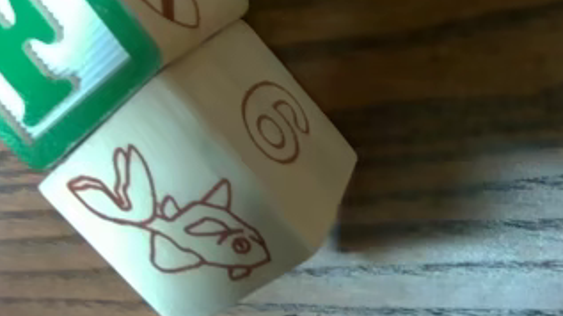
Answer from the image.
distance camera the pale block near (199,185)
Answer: Estimated at 6.7 centimeters.
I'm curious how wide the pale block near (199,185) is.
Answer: I'd say 3.6 centimeters.
